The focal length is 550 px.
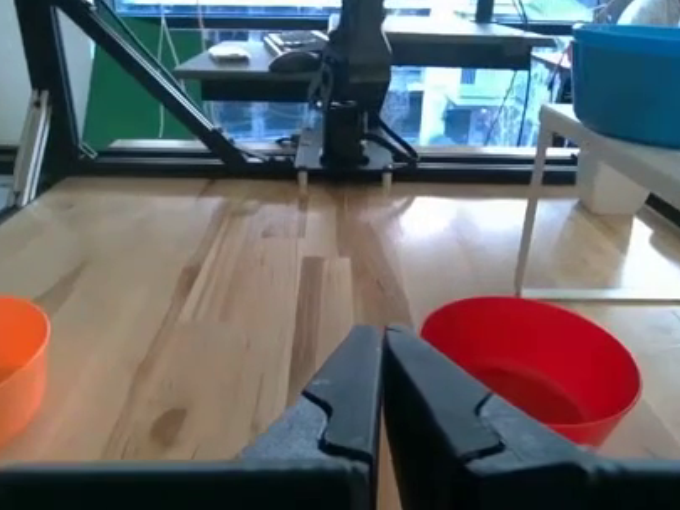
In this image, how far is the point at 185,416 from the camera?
0.315m

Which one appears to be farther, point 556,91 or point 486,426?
point 556,91

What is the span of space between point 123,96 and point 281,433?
125.92 inches

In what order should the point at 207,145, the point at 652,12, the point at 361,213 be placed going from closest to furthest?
the point at 361,213 < the point at 207,145 < the point at 652,12

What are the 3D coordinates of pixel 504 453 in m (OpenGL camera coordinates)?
(0.018, -0.021, -0.059)

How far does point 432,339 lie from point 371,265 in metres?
0.170

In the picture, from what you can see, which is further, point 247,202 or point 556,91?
point 556,91

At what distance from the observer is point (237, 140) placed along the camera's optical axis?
0.753 meters

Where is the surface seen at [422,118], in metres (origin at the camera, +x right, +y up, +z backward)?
(0.467, 0.780, -3.112)

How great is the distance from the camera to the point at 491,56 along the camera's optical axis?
113.1 cm

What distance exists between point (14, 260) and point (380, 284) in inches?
12.84

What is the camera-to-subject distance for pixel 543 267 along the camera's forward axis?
1.642 feet

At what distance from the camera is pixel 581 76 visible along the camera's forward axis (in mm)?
325

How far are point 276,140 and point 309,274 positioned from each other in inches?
14.43

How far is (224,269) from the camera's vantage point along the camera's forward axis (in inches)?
18.88

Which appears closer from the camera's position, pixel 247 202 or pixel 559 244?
pixel 559 244

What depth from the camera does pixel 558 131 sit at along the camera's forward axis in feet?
1.210

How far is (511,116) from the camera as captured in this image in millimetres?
2970

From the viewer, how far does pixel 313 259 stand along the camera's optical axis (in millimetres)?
503

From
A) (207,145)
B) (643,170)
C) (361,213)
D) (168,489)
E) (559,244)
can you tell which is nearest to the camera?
(168,489)

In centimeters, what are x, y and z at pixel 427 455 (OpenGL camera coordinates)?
(1.1, -2.6, -7.2)

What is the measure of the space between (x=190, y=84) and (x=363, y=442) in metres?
1.201

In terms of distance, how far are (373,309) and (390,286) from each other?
0.041m
